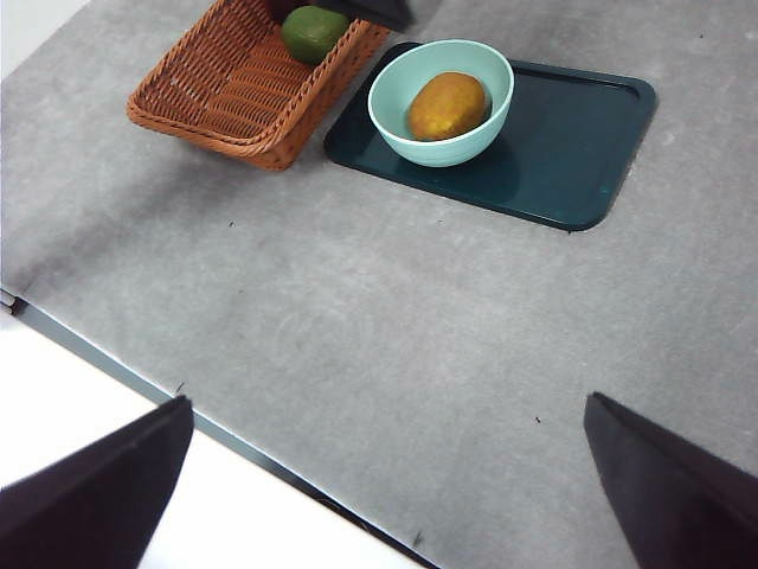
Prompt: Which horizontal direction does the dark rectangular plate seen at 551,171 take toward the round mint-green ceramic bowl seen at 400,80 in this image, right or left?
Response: left

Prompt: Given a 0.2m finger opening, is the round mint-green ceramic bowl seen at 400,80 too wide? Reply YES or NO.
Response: NO

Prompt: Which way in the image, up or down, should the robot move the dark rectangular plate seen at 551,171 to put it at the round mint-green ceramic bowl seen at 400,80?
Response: up

